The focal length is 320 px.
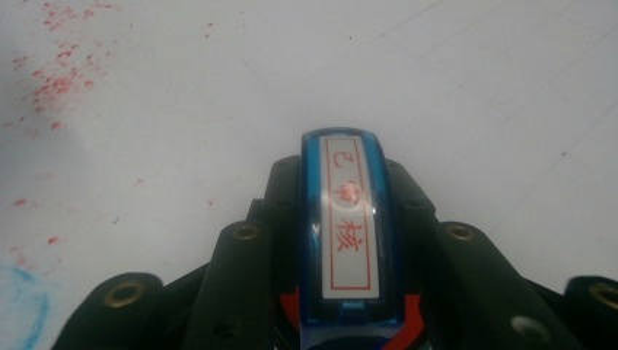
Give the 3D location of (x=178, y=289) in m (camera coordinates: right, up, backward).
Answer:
(-0.028, -0.024, -0.067)

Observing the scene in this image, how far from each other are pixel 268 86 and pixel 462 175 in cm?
11.2

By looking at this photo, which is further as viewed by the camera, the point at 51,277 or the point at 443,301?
the point at 51,277

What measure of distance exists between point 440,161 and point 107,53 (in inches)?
8.20

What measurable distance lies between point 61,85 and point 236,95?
105mm

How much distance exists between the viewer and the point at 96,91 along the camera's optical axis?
0.593ft

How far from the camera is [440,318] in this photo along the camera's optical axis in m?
0.063

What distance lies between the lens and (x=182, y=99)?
0.576 ft

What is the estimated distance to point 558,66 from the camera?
0.184m

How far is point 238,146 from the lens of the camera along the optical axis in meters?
0.158

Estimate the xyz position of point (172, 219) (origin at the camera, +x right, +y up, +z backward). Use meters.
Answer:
(-0.059, -0.020, -0.138)

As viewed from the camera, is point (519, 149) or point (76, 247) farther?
point (519, 149)

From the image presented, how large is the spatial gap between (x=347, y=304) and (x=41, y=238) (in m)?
0.139

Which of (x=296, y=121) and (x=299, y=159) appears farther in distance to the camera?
(x=296, y=121)

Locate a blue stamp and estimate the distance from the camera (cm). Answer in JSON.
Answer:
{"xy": [350, 225], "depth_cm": 7.8}

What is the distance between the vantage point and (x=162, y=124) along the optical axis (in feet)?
0.547

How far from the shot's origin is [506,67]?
0.184 meters

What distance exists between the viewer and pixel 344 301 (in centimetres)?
7.2
